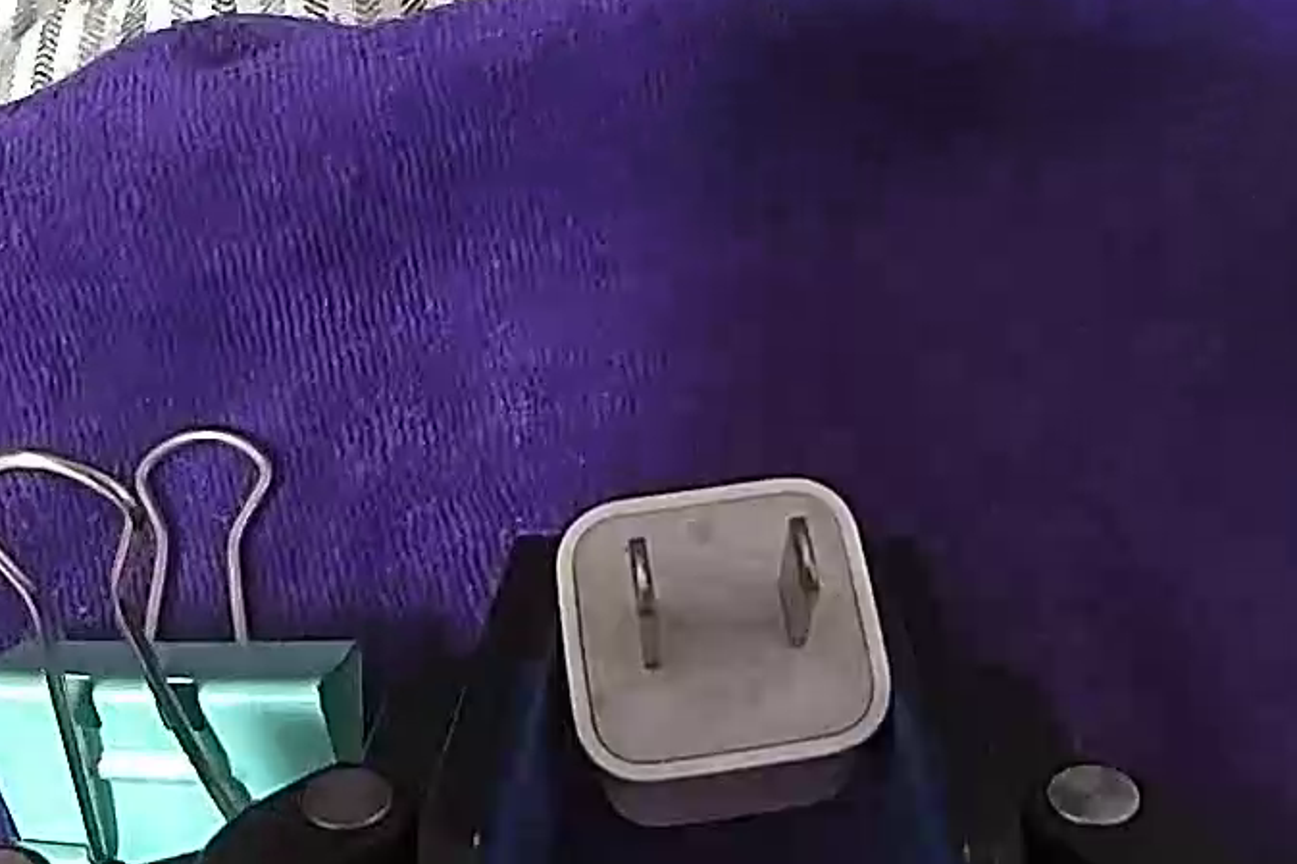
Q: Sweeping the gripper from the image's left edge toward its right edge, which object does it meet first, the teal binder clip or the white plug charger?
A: The teal binder clip.
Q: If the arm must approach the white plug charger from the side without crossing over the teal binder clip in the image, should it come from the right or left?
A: Right.
